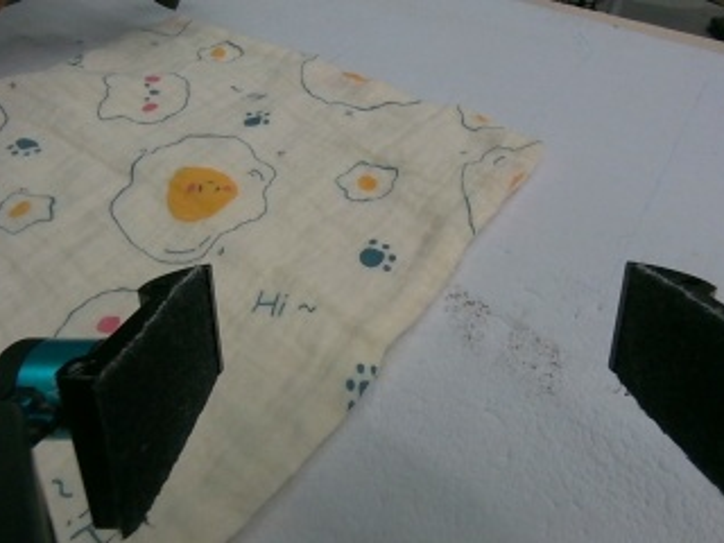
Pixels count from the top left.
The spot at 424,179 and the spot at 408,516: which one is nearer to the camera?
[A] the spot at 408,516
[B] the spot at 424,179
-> A
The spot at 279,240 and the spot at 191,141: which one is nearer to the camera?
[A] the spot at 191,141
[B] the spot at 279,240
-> B
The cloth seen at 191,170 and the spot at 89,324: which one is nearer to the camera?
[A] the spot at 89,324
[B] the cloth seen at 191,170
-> A
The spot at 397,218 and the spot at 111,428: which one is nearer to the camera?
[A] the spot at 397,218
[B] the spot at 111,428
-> B
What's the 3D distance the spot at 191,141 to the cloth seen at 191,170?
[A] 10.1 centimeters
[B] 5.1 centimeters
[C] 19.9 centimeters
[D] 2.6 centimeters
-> D
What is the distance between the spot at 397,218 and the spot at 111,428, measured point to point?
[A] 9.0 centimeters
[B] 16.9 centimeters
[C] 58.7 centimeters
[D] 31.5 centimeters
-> B
